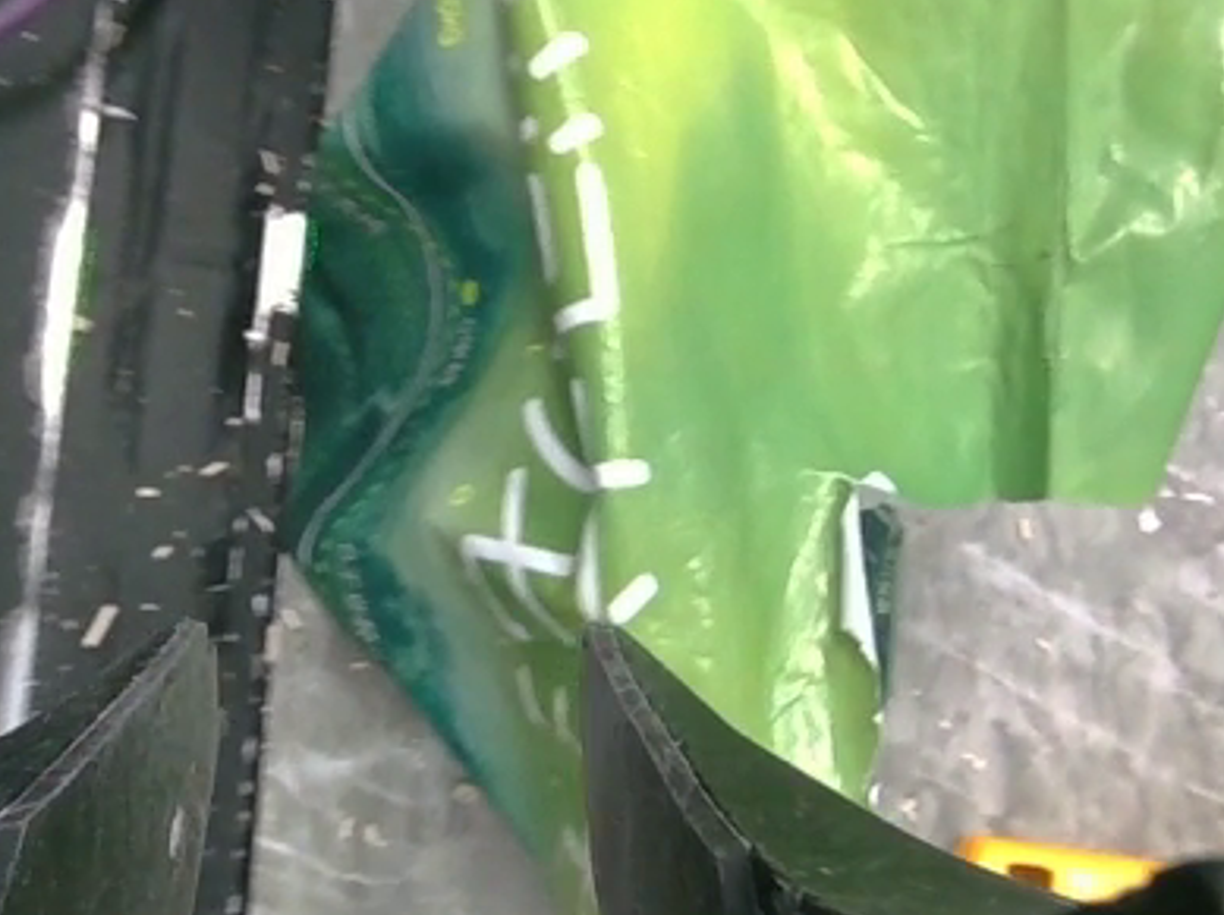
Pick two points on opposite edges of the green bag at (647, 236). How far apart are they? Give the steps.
Physical size ≈ 15.5 cm
Edges: (342, 116), (1173, 444)
Size in the image = √((1173 - 342)² + (444 - 116)²) = 893 px
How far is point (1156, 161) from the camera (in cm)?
18.5
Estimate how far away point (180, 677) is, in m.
0.128
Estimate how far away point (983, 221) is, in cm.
19.1
